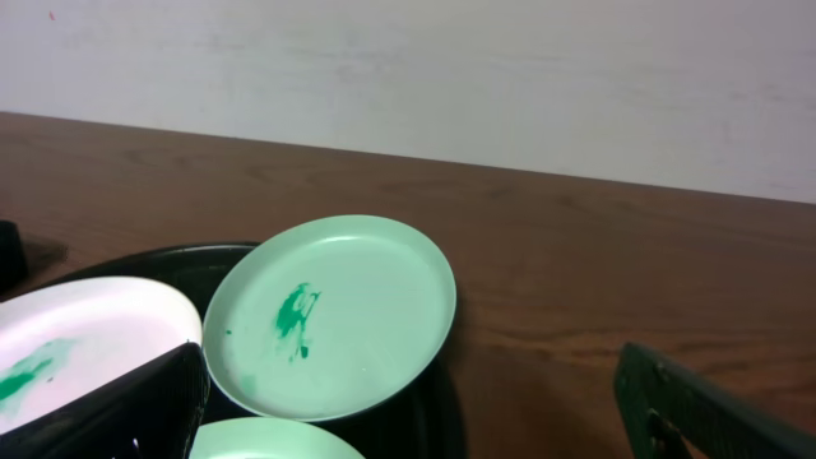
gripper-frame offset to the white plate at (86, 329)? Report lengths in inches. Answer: 9.6 to the left, 5.1 down and 7.0 forward
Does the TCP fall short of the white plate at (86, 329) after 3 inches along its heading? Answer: yes
